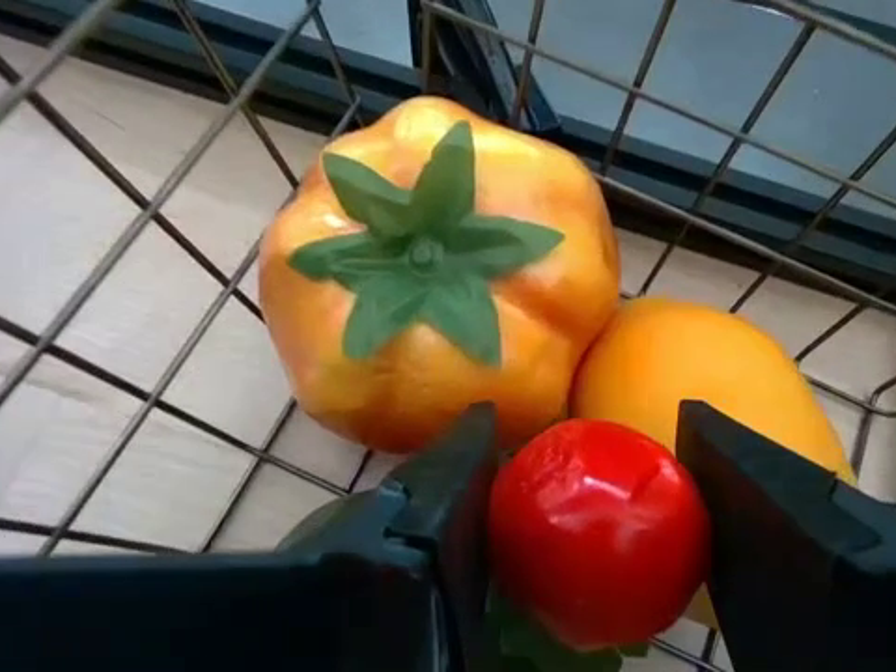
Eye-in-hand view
Not the length, the width: how wide is the small red tomato at 596,516? Tell me briefly. 1.3 inches
is the orange pepper at 385,383 thinner than 1 inch across No.
